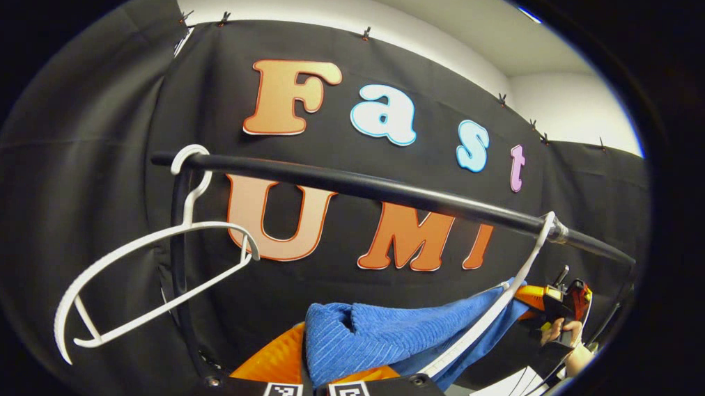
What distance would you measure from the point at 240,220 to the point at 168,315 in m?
0.516

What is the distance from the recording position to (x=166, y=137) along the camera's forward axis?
45.4cm

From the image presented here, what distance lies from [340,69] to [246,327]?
108.8 cm

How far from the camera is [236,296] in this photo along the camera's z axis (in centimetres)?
58.5

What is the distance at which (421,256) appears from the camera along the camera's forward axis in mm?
730

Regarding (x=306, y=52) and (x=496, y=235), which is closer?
(x=306, y=52)

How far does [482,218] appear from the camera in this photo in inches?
5.80

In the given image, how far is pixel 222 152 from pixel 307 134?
249 millimetres

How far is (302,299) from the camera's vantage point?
65.0 cm

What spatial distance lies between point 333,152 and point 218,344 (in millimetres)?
942

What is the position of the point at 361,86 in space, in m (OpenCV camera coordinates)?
(0.048, -0.427, 0.669)

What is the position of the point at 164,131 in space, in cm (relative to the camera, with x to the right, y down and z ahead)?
(-52.6, -24.2, 44.8)

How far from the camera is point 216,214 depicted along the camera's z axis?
20.31 inches

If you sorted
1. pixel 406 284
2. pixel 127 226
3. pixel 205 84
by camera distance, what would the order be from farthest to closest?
pixel 406 284 → pixel 205 84 → pixel 127 226

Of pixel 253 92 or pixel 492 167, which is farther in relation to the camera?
pixel 492 167

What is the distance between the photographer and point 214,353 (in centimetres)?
58.2

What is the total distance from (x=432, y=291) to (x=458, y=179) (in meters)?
0.494

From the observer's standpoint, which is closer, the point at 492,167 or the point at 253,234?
the point at 253,234

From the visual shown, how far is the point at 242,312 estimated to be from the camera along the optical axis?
1.963 ft

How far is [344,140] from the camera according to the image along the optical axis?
0.656m

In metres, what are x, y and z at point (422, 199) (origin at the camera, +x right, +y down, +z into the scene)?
(0.049, 0.000, 0.149)

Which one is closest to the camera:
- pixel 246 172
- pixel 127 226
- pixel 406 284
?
pixel 246 172

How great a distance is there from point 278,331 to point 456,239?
0.777 metres
